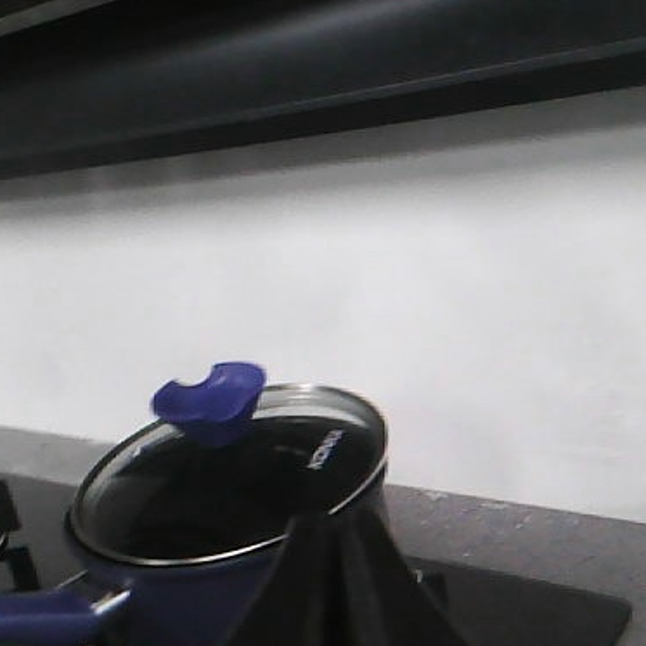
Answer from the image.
Input: If this photo were mirrored horizontally, would the blue lid knob @ 208,397 appear to the left or right of the range hood @ 305,51?
[A] right [B] left
Output: A
Input: After a quarter turn clockwise of the image, which of the range hood @ 305,51 or the blue lid knob @ 208,397 lies closer to the right edge?
[A] the blue lid knob [B] the range hood
Output: B
Input: Which sits closer to the frame's left border: the range hood @ 305,51 or the blue lid knob @ 208,397?
[A] the range hood [B] the blue lid knob
Output: B
Input: If y coordinates were measured upward from the bottom edge of the photo, which of the blue lid knob @ 208,397 or the range hood @ 305,51 would have the larger y?
[A] the range hood [B] the blue lid knob
Output: A
